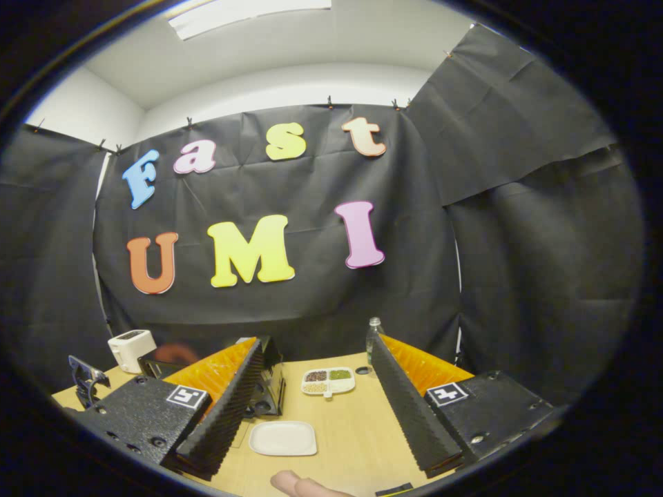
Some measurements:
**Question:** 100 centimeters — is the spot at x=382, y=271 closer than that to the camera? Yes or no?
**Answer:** Yes

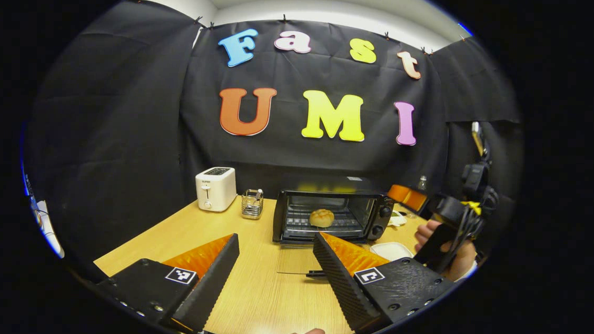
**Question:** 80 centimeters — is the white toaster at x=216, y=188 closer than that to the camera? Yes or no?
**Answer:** Yes

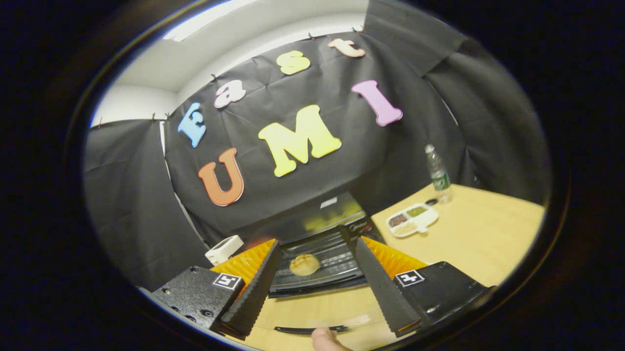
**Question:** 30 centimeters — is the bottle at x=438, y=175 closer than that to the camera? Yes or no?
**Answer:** No

